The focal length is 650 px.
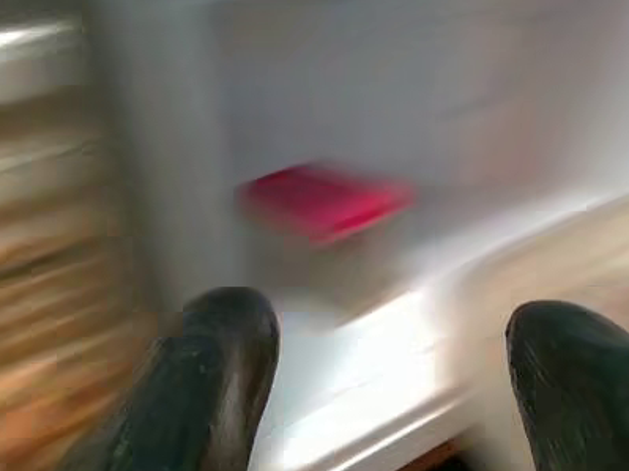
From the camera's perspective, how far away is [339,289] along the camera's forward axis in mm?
381

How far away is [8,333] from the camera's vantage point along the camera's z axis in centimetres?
49.4

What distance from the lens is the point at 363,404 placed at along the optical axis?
32.4 cm

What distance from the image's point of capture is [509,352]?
4.00 inches

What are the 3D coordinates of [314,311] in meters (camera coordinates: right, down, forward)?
(0.000, 0.045, 0.379)

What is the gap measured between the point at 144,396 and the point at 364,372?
0.938 ft

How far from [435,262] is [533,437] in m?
0.342

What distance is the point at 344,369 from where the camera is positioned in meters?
0.347

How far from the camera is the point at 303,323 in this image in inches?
14.97

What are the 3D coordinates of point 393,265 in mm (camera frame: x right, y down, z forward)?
(53, 20, 432)

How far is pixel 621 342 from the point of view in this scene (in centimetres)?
7.7

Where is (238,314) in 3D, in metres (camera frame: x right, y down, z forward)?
(-0.010, 0.011, 0.089)

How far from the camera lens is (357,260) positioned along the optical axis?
0.382 metres

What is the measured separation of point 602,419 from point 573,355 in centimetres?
1.2

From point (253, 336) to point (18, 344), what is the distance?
1.471 ft

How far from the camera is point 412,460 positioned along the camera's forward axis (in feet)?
1.042
